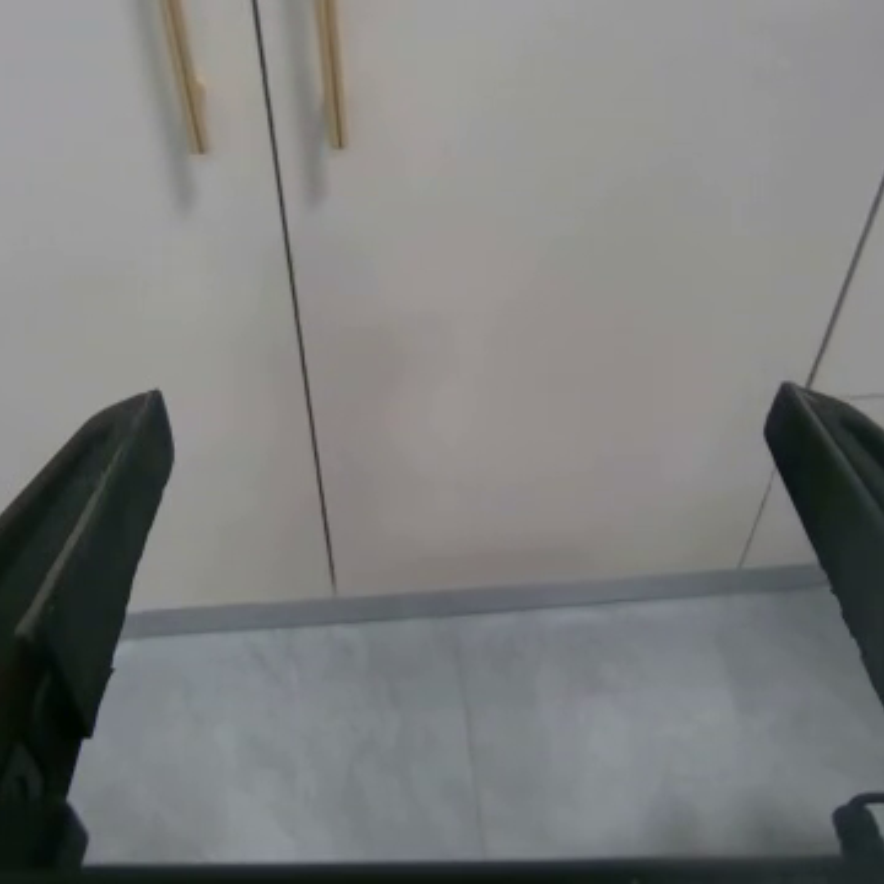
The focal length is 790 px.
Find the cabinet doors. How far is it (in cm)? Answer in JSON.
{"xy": [566, 271], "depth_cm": 57.5}
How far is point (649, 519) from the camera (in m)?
0.780
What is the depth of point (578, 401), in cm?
66.3
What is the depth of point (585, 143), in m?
0.510
